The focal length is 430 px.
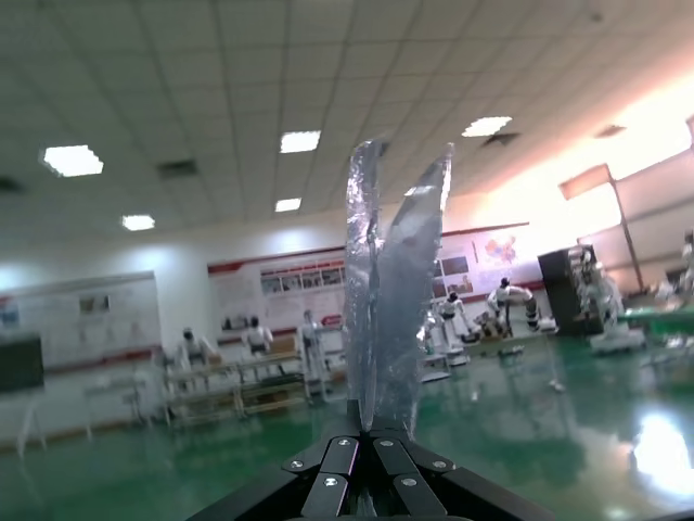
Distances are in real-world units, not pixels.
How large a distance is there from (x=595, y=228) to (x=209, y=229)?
298.33 inches

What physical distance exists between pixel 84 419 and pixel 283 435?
13.622 ft

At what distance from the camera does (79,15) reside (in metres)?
3.291

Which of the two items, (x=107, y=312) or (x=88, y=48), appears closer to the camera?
(x=88, y=48)

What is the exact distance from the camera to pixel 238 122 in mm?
5094

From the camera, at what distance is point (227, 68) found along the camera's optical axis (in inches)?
164.06

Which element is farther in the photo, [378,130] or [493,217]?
[493,217]

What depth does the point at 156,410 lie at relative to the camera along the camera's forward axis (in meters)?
7.075

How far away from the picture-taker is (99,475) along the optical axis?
449.0 centimetres

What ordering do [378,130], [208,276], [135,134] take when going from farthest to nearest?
[208,276] → [378,130] → [135,134]

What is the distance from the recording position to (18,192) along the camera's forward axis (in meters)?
5.740

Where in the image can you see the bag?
(395, 316)

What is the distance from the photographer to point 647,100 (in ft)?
21.272

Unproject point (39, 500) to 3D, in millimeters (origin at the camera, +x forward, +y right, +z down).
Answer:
(3969, -2871, 2280)

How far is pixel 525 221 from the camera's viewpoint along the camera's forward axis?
8976 mm

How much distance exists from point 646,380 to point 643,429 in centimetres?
158.3

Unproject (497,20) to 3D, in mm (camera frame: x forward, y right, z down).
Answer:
(4216, 1531, -2387)

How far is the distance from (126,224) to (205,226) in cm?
141.6
